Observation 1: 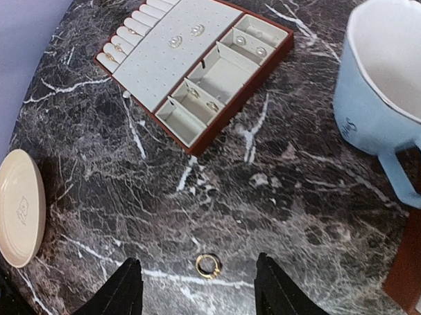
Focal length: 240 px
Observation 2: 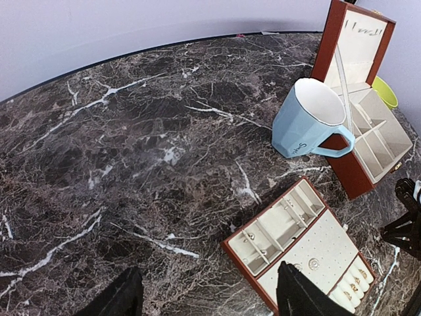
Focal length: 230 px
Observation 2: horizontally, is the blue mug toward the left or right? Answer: right
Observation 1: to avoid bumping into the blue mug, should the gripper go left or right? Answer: left
